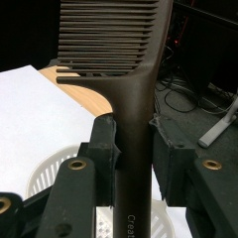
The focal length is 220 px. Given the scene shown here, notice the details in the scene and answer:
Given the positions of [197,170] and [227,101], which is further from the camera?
[227,101]

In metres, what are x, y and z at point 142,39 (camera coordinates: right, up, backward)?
(0.009, 0.030, -0.080)

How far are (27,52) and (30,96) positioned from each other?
49.8 centimetres

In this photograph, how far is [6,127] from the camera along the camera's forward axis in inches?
14.27

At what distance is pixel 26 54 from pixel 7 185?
696 millimetres

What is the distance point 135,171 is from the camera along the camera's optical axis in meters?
0.09

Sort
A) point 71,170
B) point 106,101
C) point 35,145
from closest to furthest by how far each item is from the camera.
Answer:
1. point 71,170
2. point 35,145
3. point 106,101

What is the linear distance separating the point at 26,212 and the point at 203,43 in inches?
68.66

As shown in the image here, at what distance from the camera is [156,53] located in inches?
3.15

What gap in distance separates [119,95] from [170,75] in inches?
80.09

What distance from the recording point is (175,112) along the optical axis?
5.409ft

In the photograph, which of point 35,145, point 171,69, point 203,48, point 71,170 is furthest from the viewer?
point 171,69

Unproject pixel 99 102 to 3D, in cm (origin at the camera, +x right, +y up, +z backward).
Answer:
(-4.3, 3.6, -47.3)

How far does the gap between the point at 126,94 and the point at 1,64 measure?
84.8 cm

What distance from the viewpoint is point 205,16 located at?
2.847 feet

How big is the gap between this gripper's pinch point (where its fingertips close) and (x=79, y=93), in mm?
386

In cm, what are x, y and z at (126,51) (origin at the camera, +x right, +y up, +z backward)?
(0.3, 2.5, -8.0)

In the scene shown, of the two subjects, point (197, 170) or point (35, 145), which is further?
point (35, 145)

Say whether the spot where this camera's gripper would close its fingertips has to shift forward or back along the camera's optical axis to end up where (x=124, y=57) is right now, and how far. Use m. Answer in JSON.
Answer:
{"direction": "back", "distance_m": 0.032}

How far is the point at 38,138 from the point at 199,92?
4.865 feet

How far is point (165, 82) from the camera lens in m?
1.96

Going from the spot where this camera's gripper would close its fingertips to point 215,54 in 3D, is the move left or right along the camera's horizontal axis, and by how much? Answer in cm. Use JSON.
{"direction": "right", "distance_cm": 63.5}

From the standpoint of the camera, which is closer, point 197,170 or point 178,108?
point 197,170

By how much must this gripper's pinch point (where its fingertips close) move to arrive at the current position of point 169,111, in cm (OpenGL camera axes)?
(37.3, 6.3, -153.4)

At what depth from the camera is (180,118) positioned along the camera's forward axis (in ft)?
5.26

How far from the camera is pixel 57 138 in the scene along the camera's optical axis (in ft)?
1.19

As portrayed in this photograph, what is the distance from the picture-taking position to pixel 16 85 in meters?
0.45
